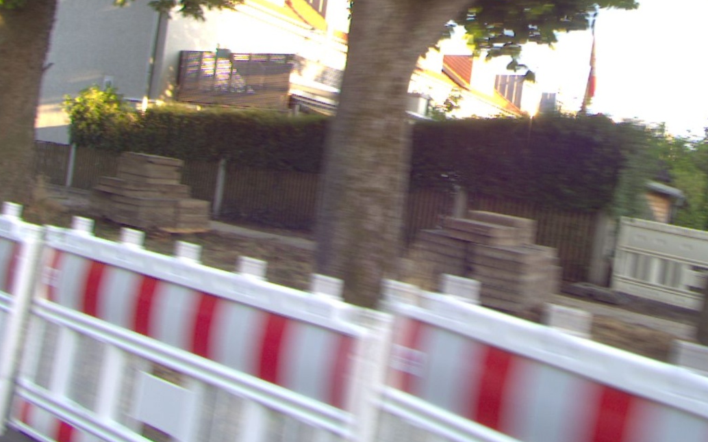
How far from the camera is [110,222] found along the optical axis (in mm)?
9139

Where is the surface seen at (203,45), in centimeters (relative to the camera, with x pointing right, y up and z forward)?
(-419, 481, 1994)

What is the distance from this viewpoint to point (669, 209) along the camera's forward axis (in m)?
12.3

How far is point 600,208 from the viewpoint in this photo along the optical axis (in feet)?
29.6

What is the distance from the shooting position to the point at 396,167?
5.35 m

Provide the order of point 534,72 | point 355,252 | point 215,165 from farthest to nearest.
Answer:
1. point 215,165
2. point 534,72
3. point 355,252

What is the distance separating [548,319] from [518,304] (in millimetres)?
387

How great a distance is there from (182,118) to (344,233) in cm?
1066

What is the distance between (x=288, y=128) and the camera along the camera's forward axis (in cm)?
1302

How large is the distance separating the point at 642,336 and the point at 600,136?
383cm

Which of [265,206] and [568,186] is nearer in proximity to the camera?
[568,186]

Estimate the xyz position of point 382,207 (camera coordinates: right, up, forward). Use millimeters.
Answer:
(231, 101, 5295)

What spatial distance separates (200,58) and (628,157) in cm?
1326

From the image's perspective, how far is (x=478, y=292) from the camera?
581 centimetres

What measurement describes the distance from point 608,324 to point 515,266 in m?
1.31

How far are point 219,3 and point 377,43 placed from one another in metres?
7.12

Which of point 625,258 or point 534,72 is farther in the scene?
point 625,258

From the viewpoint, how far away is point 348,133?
533 centimetres

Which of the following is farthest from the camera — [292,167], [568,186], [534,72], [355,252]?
[292,167]

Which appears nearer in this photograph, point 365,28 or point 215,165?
point 365,28

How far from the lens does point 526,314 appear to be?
5654 mm

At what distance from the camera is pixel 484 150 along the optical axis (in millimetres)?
10123

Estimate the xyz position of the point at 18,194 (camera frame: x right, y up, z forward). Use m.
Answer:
(-4.06, 0.33, 9.07)
